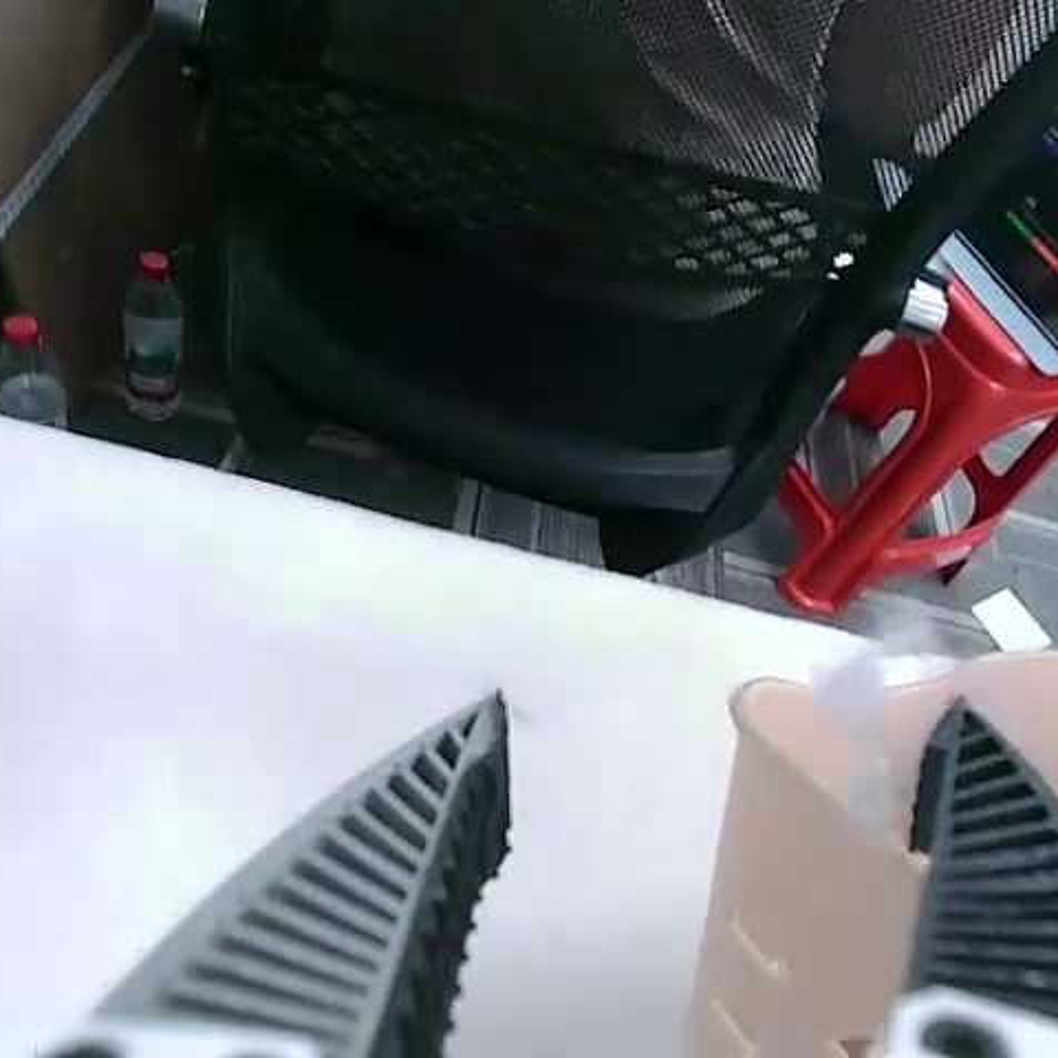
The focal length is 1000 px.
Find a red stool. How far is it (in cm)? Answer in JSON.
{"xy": [970, 386], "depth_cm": 97.4}
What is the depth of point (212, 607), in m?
0.309
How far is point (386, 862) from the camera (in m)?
0.094
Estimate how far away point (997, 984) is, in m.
0.079
